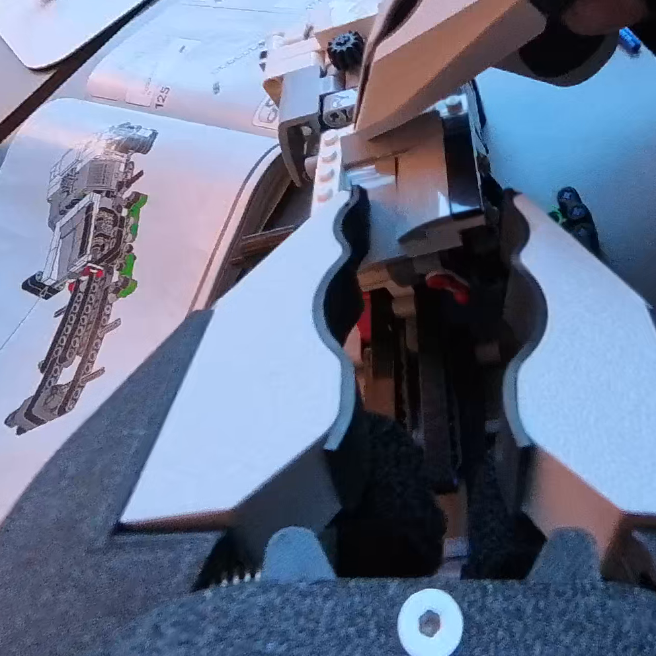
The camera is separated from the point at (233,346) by 9 centimeters.
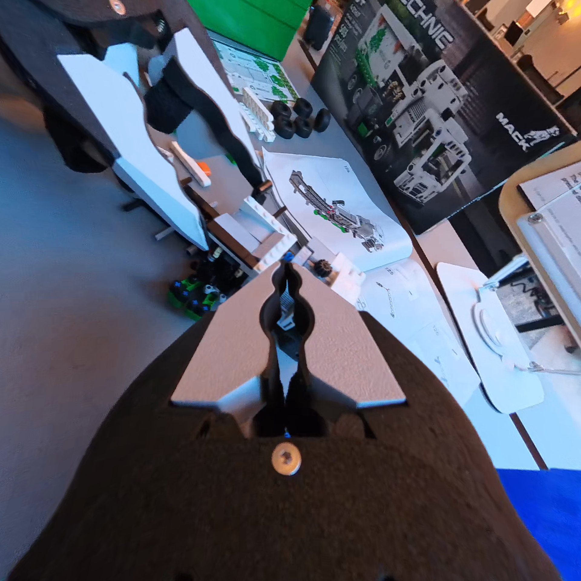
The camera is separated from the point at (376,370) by 7 centimeters.
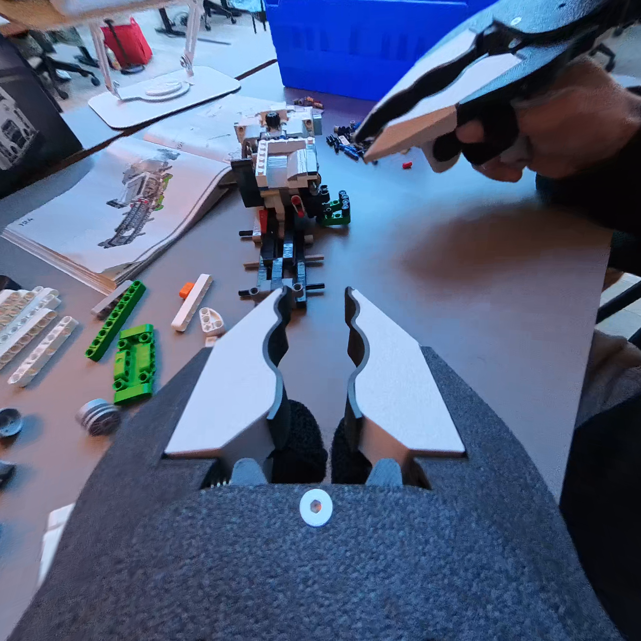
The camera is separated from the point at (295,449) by 16 centimeters.
